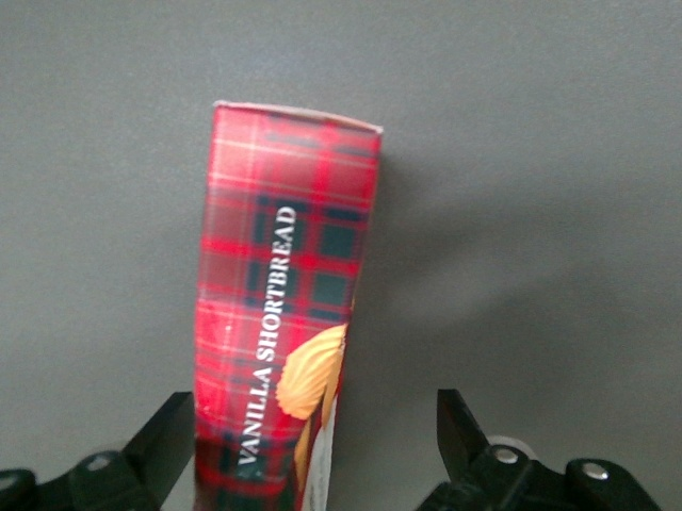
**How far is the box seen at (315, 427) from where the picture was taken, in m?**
0.112 meters from the camera.

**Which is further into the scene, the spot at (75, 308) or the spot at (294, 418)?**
The farther one is the spot at (75, 308).

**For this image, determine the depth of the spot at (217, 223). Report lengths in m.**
About 0.094 meters from the camera.

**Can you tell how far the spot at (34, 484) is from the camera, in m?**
The depth is 0.101 meters.

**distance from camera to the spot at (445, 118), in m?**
The depth is 0.185 meters.

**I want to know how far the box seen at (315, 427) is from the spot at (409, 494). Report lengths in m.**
That's roughly 0.143 meters.

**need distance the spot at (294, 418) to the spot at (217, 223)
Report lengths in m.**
Somewhere around 0.053 meters.

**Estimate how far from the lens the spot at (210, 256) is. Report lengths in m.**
The depth is 0.096 meters.

